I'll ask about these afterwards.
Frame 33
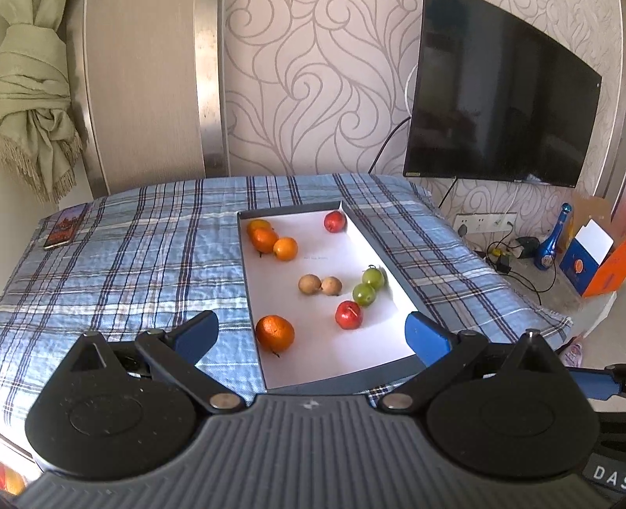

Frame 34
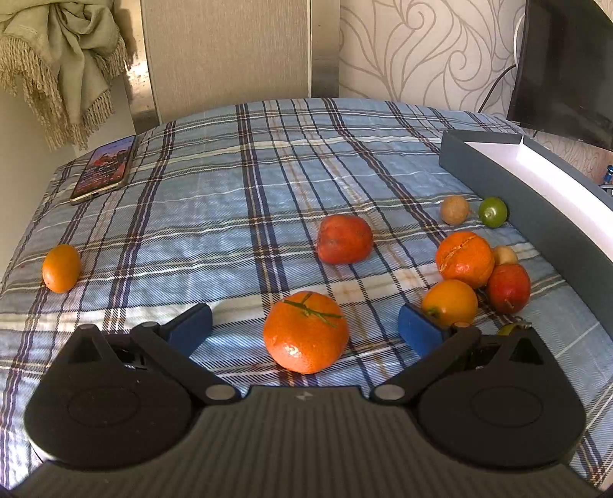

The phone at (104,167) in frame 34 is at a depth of twenty-nine centimetres.
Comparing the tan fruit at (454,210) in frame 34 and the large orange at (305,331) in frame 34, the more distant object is the tan fruit.
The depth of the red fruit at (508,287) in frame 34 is thirteen centimetres.
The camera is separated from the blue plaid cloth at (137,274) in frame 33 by thirty-seven centimetres.
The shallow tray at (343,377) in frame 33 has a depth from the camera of twenty-two centimetres.
